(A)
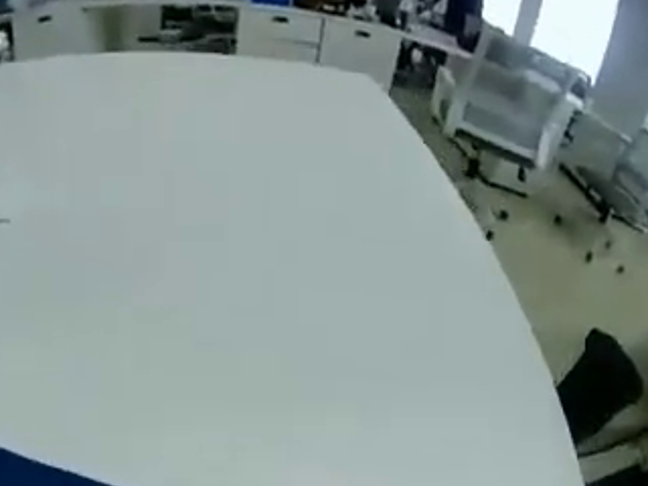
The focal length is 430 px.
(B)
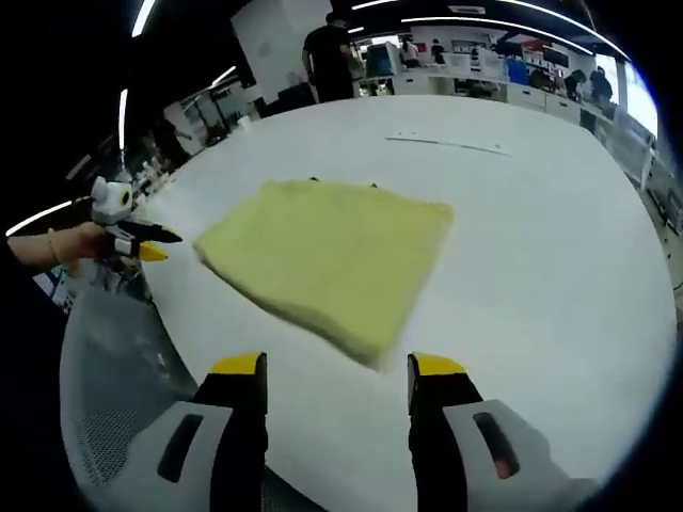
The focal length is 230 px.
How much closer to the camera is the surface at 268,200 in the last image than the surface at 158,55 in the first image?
14 inches.
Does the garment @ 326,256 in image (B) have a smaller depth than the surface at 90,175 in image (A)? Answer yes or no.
Yes.
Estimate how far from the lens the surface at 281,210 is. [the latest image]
14 inches.
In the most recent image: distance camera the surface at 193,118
166 inches.
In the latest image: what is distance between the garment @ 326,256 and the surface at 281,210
6 inches.
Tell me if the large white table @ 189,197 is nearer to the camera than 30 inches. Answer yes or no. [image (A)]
Yes.
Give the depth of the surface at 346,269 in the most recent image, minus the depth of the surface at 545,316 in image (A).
-56 inches.
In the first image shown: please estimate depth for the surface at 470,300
13 inches.
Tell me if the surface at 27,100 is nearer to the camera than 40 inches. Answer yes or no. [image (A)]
Yes.
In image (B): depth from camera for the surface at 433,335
7 inches.
